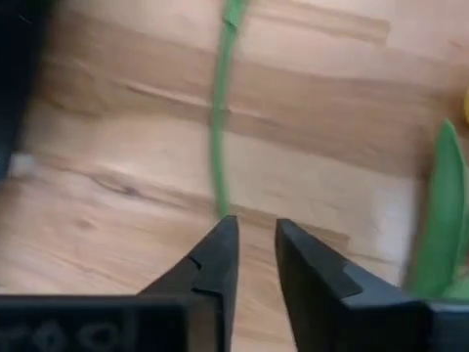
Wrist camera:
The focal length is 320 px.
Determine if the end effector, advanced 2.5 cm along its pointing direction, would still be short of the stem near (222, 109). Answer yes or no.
yes
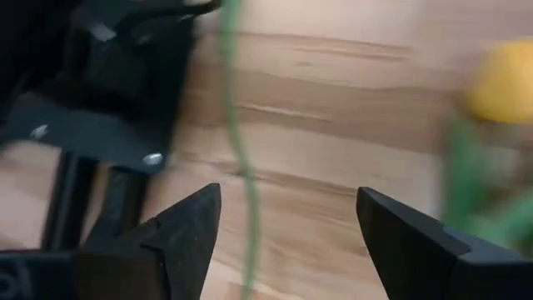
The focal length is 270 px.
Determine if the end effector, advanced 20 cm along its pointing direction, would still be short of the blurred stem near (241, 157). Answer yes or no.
no
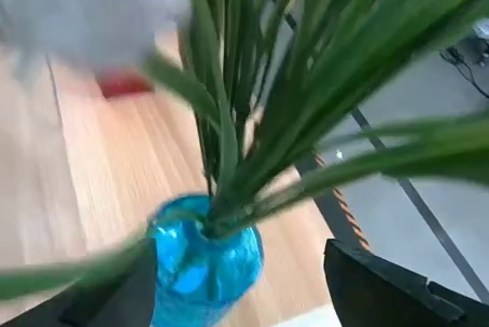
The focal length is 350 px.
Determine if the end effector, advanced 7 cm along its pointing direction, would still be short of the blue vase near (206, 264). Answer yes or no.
no
